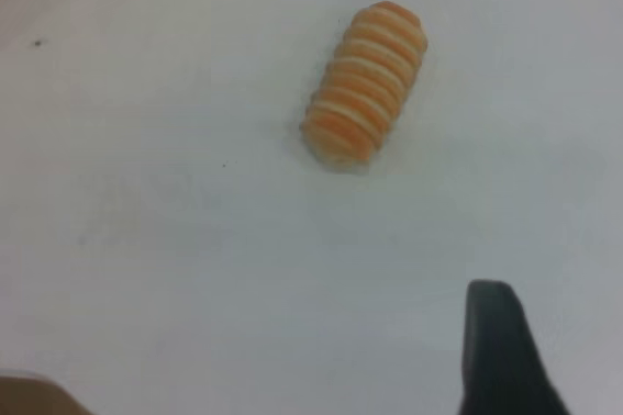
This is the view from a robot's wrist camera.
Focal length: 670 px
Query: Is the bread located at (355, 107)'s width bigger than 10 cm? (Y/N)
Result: N
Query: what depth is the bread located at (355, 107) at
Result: Maybe 45.7 cm.
